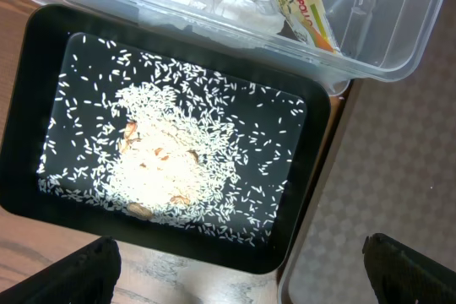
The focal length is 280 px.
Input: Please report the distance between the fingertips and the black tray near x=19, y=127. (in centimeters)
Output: 25.6
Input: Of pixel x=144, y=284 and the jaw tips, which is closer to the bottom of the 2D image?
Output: pixel x=144, y=284
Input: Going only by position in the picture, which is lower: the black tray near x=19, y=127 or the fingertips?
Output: the fingertips
